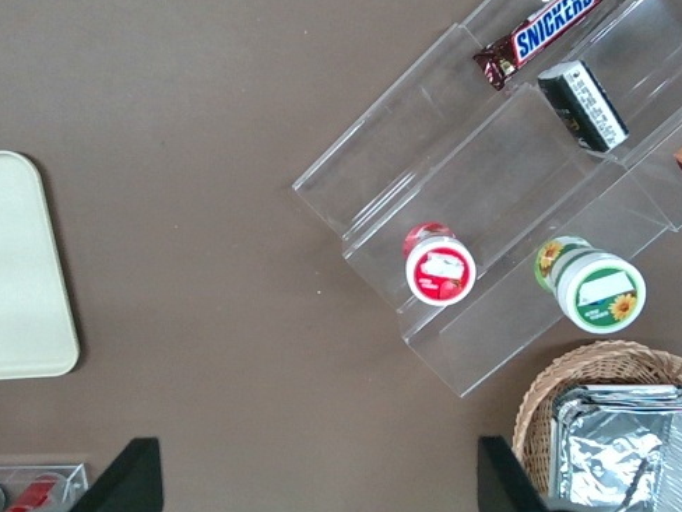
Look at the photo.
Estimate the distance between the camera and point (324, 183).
By my estimate, point (324, 183) is 58.5 centimeters from the camera.
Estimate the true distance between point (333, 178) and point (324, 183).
The vector from point (333, 178) to point (324, 183) has a length of 1.1 centimeters.
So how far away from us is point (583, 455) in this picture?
In camera coordinates, point (583, 455) has a depth of 59.0 centimeters.
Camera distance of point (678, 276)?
Point (678, 276) is at a depth of 59.1 centimeters.
